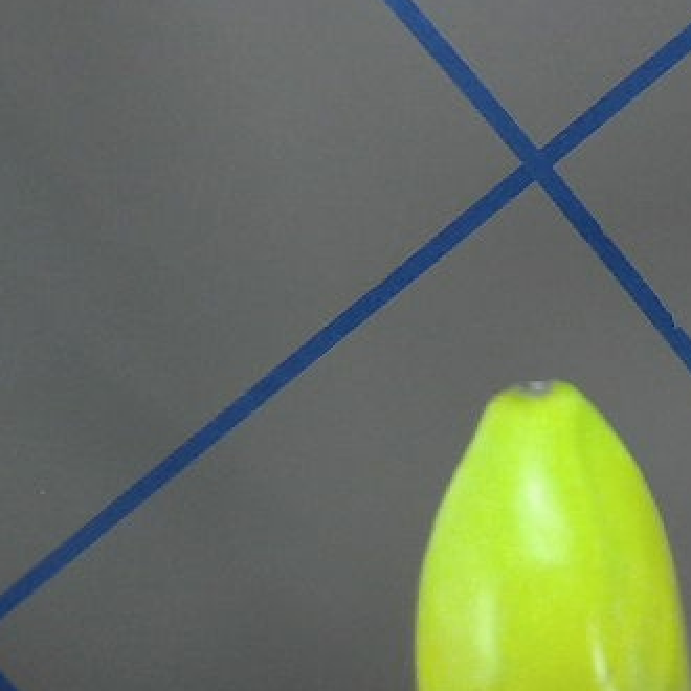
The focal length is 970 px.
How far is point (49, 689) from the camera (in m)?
0.52
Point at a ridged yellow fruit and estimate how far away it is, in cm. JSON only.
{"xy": [553, 669], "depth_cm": 12.5}
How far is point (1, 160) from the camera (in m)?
0.48
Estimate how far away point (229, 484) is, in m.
0.50
